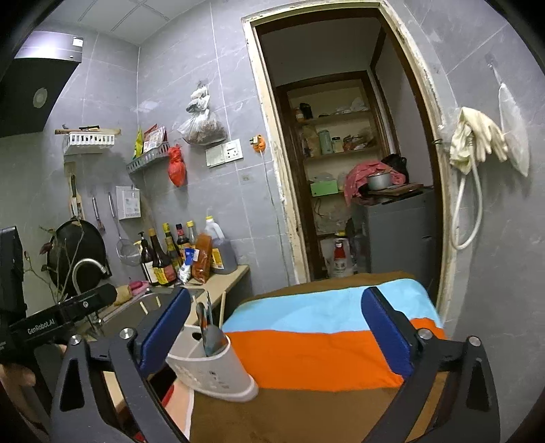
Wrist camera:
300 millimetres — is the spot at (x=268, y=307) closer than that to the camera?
no
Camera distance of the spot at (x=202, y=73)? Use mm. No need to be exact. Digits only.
760
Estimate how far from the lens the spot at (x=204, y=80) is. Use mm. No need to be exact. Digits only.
769
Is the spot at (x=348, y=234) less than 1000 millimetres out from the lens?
no
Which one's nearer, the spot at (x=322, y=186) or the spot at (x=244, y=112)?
spot at (x=244, y=112)
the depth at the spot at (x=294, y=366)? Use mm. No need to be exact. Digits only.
332
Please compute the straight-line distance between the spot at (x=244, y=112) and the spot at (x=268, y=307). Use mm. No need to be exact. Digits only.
746
